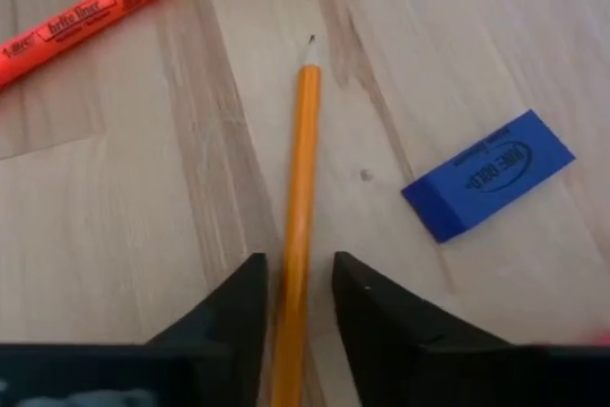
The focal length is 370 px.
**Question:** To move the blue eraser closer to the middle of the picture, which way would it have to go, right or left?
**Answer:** left

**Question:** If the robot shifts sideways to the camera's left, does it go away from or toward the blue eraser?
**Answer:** away from

